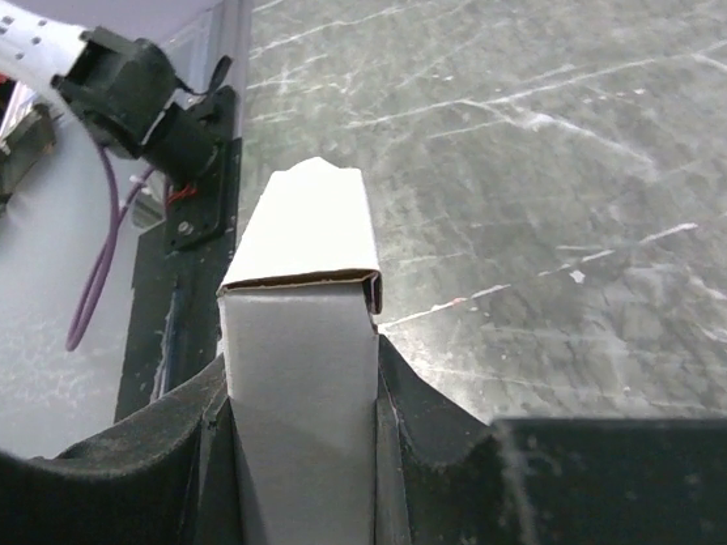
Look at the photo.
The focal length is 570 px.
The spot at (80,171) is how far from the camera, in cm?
72.2 cm.
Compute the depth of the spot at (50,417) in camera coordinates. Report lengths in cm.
51.1 cm.
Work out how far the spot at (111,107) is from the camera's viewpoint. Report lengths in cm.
44.4 cm.
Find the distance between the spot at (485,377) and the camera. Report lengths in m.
0.320 m.
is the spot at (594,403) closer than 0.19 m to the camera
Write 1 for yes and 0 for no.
0
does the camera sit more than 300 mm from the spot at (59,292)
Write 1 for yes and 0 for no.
1
